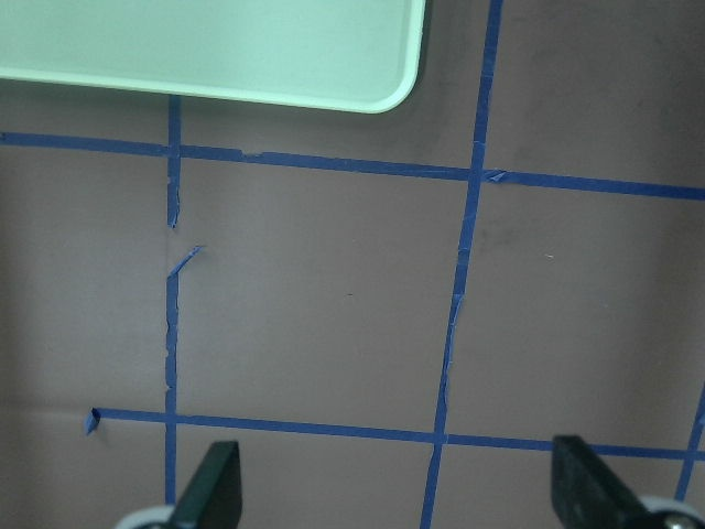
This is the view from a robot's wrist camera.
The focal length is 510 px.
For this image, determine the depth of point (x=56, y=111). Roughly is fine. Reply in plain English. From the viewpoint of this photo, point (x=56, y=111) is 16 inches away.
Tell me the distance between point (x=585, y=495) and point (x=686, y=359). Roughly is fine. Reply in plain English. Point (x=585, y=495) and point (x=686, y=359) are 16 inches apart.
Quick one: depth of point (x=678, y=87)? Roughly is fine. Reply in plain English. Point (x=678, y=87) has a depth from the camera of 16 inches.
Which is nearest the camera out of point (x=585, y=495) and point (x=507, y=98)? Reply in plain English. Of point (x=585, y=495) and point (x=507, y=98), the one in front from the camera's view is point (x=585, y=495).
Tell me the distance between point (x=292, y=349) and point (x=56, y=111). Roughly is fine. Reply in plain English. As the crow flies, point (x=292, y=349) to point (x=56, y=111) is 11 inches.
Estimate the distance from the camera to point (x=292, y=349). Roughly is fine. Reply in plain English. The photo places point (x=292, y=349) at a depth of 18 inches.
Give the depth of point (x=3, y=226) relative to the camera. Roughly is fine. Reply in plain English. In camera coordinates, point (x=3, y=226) has a depth of 17 inches.
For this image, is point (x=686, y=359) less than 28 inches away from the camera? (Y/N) Y.
